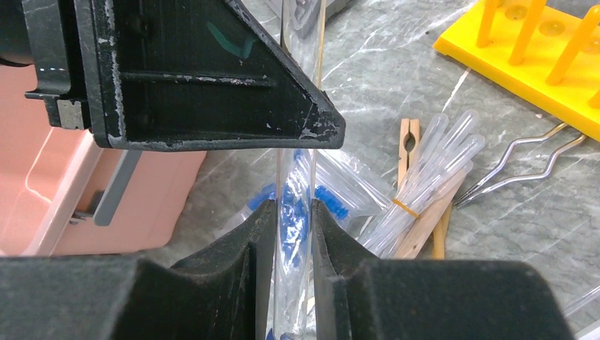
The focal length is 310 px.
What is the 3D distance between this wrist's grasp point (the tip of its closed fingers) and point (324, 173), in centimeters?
13.4

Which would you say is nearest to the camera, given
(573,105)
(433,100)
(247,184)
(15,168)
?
(573,105)

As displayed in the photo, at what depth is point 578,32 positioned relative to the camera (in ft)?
0.653

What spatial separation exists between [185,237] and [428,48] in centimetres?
33.0

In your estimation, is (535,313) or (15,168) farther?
(15,168)

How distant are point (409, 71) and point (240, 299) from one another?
0.981 feet

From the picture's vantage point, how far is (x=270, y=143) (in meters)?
0.119

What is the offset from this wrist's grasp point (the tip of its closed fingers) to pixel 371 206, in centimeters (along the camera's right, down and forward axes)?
(6.2, 1.4, 11.3)

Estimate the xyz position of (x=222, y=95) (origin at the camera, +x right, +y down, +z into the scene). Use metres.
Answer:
(-0.030, -0.027, 0.111)

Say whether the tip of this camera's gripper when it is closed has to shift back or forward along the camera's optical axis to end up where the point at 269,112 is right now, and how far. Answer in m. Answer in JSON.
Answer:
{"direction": "back", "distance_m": 0.033}

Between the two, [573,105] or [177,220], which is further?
[177,220]

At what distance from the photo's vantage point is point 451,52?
0.926 ft

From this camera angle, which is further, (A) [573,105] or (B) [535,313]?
(A) [573,105]

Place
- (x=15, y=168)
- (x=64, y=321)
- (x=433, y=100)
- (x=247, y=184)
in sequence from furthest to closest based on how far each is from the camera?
(x=15, y=168) > (x=247, y=184) > (x=433, y=100) > (x=64, y=321)

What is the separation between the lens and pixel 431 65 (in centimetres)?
30.0

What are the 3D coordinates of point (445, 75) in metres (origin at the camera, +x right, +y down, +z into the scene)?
(0.134, -0.089, 0.292)

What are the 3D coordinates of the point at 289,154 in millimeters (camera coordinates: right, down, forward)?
(-8, -7, 150)

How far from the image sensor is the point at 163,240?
33.6 centimetres

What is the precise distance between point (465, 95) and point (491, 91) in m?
0.021

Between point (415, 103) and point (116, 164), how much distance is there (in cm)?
26.9

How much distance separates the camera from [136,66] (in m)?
0.099

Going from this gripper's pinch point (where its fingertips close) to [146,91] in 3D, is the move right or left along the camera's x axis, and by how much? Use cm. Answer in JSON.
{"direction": "left", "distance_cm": 4.9}

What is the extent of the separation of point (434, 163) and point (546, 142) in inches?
3.69

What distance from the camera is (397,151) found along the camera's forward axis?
0.288m

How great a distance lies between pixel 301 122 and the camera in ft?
0.388

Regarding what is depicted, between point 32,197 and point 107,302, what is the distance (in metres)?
0.494

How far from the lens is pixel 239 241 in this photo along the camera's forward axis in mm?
92
